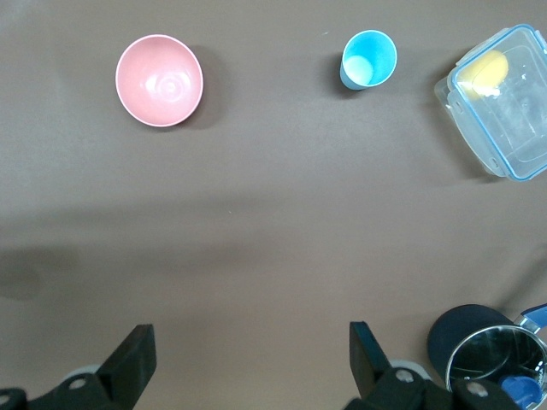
- For this image, determine the depth of pixel [297, 91]. (Unit: mm)
- 547 mm
- For this image, determine the depth of pixel [133, 212]. (Unit: mm)
- 584 mm
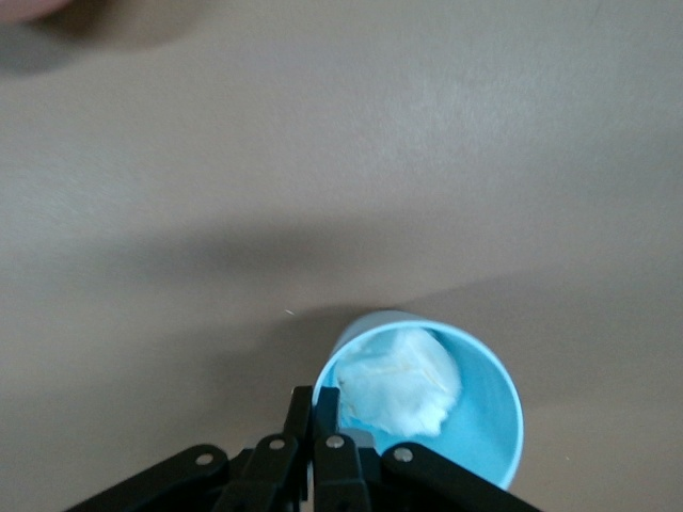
- For this image, determine the depth of pixel [334, 416]. (Unit: mm)
- 137 mm
- For this image, determine the depth of pixel [354, 479]. (Unit: mm)
- 94 mm
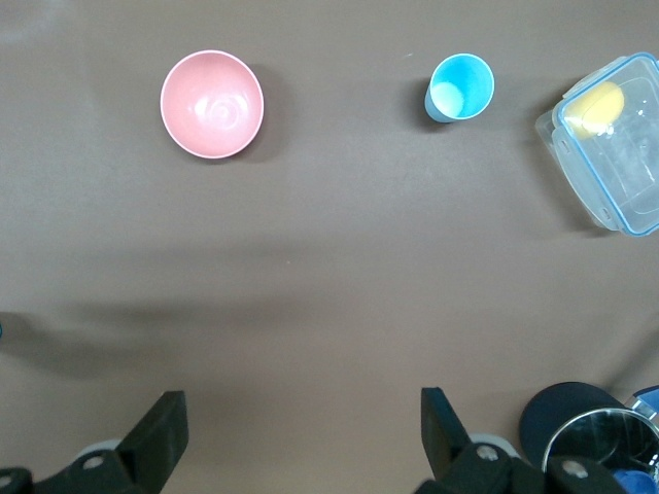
- For this image, determine the depth of pixel [154, 271]. (Unit: mm)
- 593 mm
- For this image, determine the depth of pixel [57, 320]. (Unit: mm)
- 607 mm
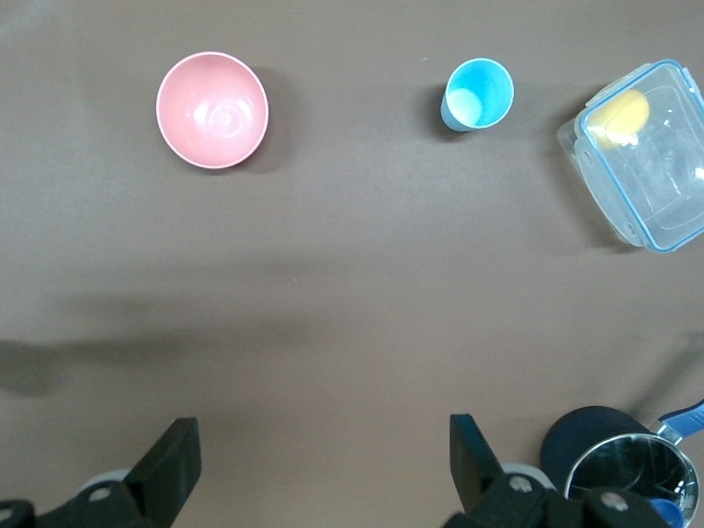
- For this image, determine the depth of pixel [603, 397]. (Unit: mm)
- 604 mm
- For this image, determine the depth of pixel [628, 98]. (Unit: mm)
- 491 mm
